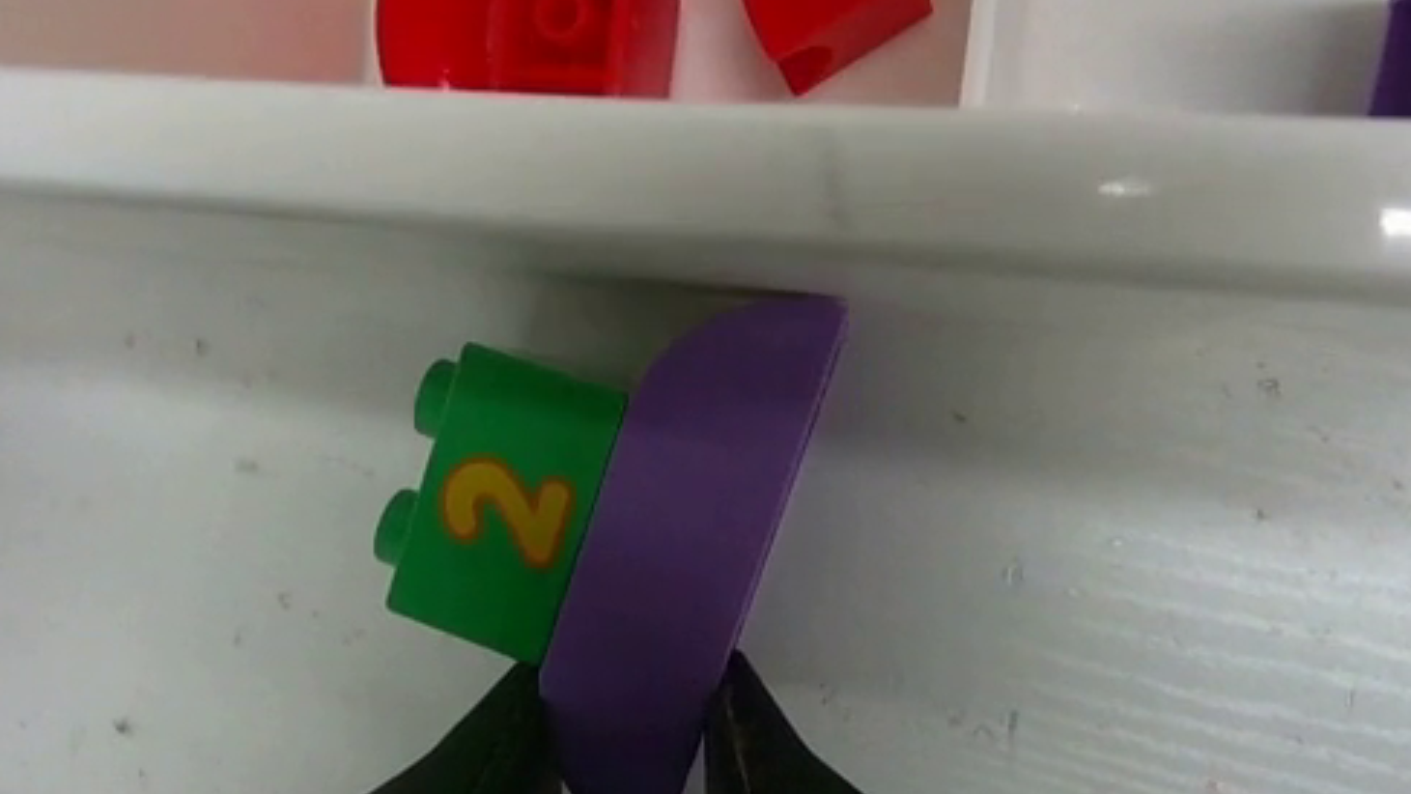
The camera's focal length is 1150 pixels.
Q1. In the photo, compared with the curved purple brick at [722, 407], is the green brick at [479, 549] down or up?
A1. down

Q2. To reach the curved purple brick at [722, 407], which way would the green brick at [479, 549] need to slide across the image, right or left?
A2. right

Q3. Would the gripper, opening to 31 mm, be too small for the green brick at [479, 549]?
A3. no

